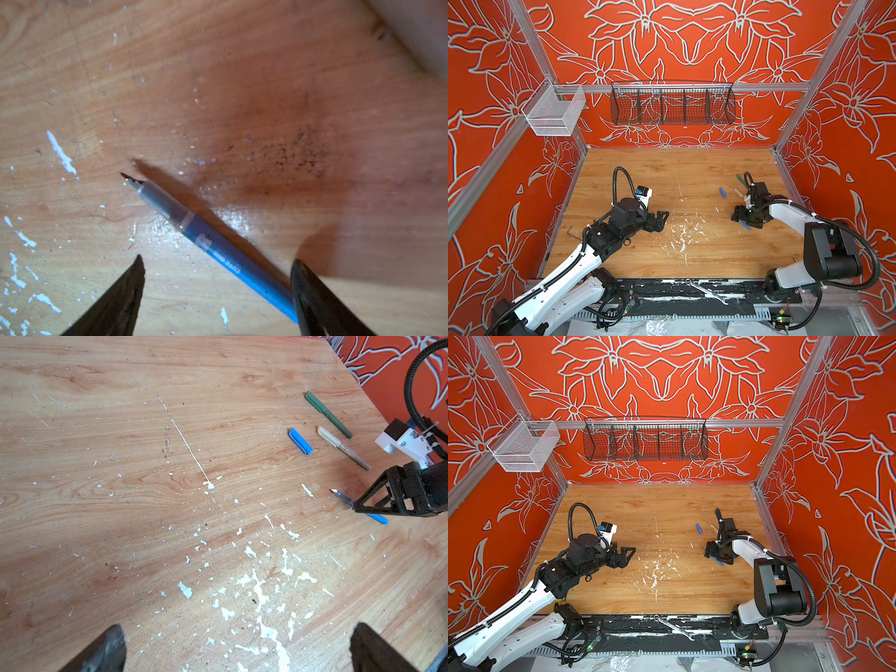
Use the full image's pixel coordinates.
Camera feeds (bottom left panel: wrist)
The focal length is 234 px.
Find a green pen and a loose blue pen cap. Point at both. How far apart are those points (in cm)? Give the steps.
Green pen: at (328, 414), depth ≈ 52.9 cm
Loose blue pen cap: at (300, 441), depth ≈ 44.7 cm
Offset across the image ≈ 11.5 cm
Depth offset = 52.9 - 44.7 = 8.2 cm
Distance = √(offset across the image² + depth offset²) = √(11.5² + 8.2²) = 14.1 cm
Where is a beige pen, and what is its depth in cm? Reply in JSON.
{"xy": [342, 447], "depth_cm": 49.0}
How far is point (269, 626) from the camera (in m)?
0.29
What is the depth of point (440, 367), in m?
0.57
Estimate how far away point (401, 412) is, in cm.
66.7
